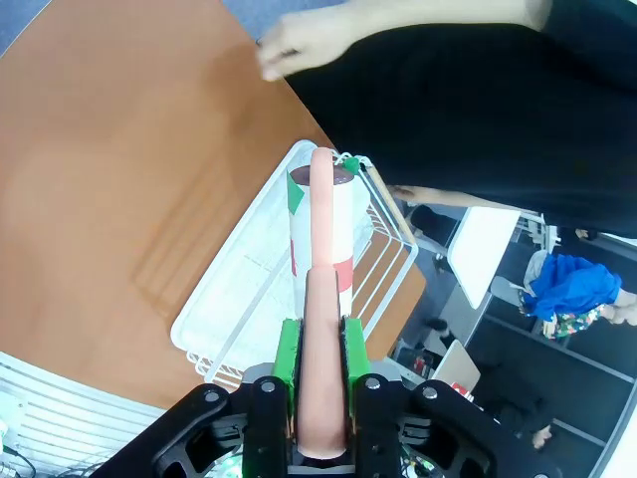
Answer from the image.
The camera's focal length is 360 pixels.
Which lies at the greater depth: point 212,123 or the pink handle seen at 320,300?
Point 212,123
What's the camera depth reading for point 261,156? Spell it out.
Five hundred seventy-nine millimetres
Which one's nearer, point 574,387 or point 289,132?
Point 289,132
Point 79,393 is how far from the camera? Spell it out.
Five hundred thirty-one millimetres
distance from camera to point 45,335? Spell it out.
Three hundred ninety-seven millimetres
Is point 329,144 out past 2000 millimetres from the camera? Return a boolean.
False
